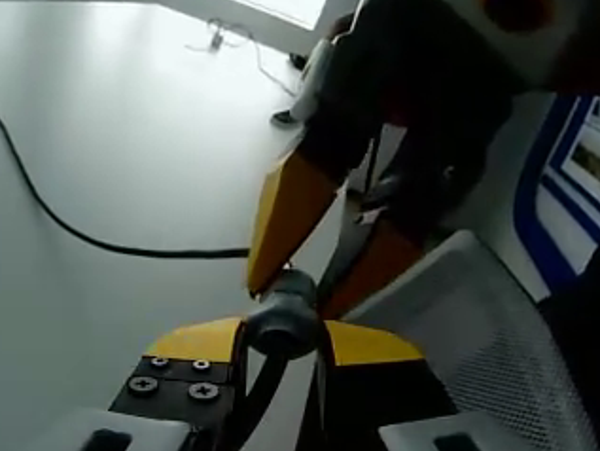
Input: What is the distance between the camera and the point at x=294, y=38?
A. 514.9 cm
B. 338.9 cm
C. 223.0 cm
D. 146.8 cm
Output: C. 223.0 cm
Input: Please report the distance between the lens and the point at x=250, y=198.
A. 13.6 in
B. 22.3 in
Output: B. 22.3 in
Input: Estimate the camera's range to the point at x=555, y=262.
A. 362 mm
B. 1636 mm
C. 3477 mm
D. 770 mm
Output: B. 1636 mm
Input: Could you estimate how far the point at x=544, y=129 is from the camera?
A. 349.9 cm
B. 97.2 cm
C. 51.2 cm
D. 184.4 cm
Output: D. 184.4 cm
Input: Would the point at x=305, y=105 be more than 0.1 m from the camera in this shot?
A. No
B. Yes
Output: B. Yes
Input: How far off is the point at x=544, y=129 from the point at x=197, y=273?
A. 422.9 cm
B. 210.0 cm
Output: B. 210.0 cm
